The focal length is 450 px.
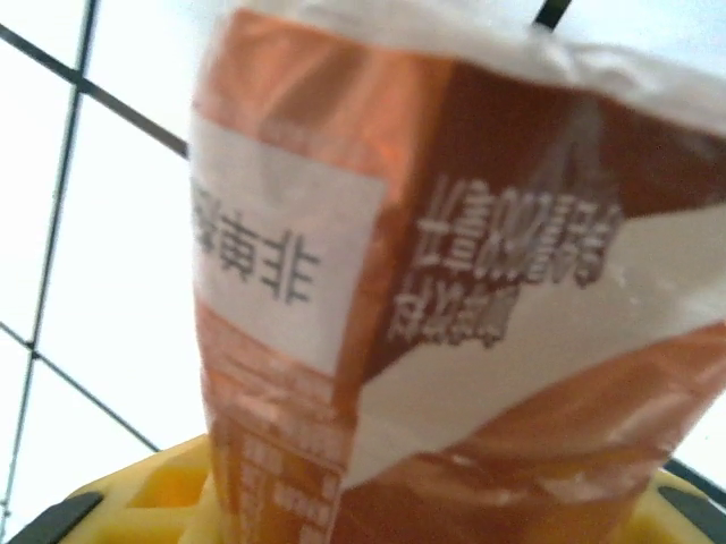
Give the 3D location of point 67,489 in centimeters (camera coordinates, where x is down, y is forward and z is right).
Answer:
(8.6, 17.9, -11.9)

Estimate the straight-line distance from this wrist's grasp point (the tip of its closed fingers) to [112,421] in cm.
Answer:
11.1

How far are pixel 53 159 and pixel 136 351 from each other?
62 mm

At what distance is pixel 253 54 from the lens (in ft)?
0.31

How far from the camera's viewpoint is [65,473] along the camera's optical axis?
17.7 cm

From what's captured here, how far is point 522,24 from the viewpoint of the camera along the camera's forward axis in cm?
7.9

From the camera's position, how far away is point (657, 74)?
0.07 metres

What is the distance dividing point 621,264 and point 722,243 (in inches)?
0.72

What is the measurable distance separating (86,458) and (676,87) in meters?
0.21

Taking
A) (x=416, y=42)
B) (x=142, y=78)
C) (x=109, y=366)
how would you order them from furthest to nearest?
(x=109, y=366) → (x=142, y=78) → (x=416, y=42)

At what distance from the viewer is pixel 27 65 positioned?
0.12 metres

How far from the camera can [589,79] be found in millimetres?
78

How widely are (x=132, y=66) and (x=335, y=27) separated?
5.7cm

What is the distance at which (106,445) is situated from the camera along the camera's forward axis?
0.16m

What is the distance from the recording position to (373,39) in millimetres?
85

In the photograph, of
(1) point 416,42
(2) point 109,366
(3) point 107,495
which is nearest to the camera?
(3) point 107,495

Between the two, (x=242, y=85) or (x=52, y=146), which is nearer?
(x=242, y=85)

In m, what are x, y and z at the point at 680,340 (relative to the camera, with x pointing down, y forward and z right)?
(0.012, 0.080, 0.058)

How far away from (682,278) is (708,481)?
0.143 ft

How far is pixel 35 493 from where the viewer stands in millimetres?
190

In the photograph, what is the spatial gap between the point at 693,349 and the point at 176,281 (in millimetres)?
122

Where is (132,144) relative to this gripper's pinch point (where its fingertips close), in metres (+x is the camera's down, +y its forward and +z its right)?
(-0.070, 0.025, -0.063)

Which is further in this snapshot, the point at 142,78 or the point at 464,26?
the point at 142,78

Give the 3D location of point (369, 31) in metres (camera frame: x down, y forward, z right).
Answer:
(-0.047, 0.086, 0.001)

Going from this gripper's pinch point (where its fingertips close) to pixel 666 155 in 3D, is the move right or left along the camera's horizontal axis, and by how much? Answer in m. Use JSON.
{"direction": "right", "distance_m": 0.050}

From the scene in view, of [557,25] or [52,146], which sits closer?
[557,25]

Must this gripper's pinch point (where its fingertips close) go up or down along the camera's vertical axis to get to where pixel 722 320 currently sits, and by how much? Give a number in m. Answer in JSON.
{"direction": "up", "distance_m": 0.026}
